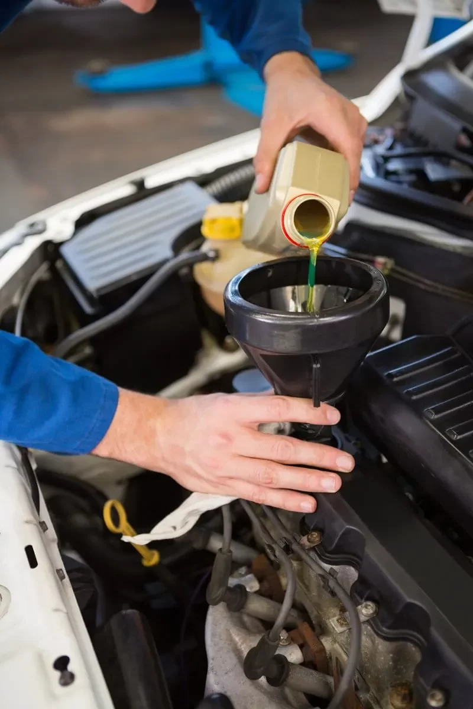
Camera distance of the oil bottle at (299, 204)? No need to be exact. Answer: 90cm
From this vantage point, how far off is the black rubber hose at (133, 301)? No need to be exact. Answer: 111cm
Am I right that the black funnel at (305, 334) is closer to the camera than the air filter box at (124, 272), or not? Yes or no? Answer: yes
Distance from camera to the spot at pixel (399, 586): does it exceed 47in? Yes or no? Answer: no
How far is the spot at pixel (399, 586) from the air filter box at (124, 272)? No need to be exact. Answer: 54cm
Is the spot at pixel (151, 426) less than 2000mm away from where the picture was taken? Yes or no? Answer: yes
